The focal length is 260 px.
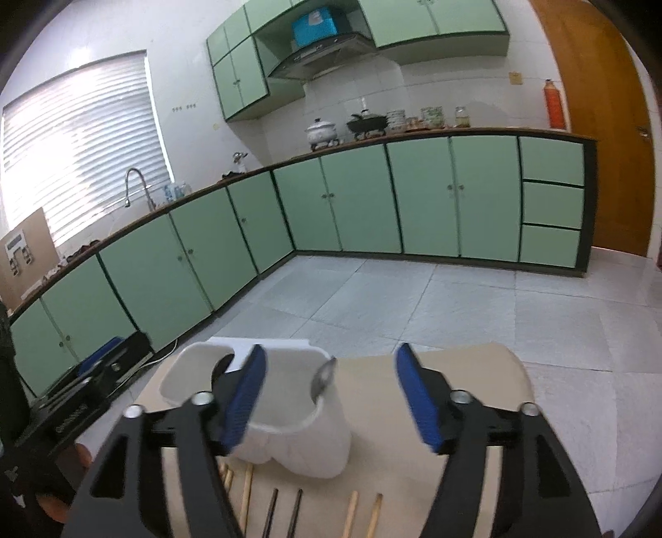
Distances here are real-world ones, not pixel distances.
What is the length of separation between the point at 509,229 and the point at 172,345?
205.5cm

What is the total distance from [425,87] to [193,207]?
176.9cm

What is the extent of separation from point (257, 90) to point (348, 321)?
1.87 metres

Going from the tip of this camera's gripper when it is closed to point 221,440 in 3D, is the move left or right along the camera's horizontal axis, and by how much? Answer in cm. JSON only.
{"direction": "left", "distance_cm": 3.3}

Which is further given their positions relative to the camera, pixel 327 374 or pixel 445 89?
pixel 445 89

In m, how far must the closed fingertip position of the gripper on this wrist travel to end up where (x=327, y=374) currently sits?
0.03

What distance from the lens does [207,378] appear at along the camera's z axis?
0.691 feet

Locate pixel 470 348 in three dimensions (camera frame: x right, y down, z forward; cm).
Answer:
(17.7, 8.5, 28.2)

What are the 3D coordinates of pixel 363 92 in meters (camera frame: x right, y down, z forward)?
(0.256, -1.485, 1.587)

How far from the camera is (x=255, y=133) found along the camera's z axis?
7.234ft

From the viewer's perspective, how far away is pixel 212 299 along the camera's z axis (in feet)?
4.91

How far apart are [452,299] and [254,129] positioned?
2.40 m

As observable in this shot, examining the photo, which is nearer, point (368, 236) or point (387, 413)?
point (387, 413)

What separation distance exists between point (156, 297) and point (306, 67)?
1.90 meters

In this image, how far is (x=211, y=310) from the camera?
4.897 ft

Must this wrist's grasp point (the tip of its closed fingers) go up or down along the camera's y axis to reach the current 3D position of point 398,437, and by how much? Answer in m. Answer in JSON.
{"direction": "down", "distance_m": 0.118}

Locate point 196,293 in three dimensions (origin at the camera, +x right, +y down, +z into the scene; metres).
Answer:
(-0.822, 0.073, 1.400)

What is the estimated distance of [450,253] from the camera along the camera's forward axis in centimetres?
139.0

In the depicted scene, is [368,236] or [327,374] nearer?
[327,374]

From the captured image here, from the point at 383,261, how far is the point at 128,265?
157.6 centimetres

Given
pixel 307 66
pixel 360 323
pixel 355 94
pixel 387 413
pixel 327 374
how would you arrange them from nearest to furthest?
pixel 327 374 → pixel 387 413 → pixel 360 323 → pixel 307 66 → pixel 355 94

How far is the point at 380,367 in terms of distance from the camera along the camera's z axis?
0.30m

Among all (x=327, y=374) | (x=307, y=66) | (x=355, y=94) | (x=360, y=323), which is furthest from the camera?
(x=355, y=94)

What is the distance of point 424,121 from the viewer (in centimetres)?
115.1

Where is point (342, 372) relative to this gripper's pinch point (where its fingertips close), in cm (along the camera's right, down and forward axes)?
(1.3, 7.8, 18.0)

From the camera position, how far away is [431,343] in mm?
956

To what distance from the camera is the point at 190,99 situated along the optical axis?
5.101ft
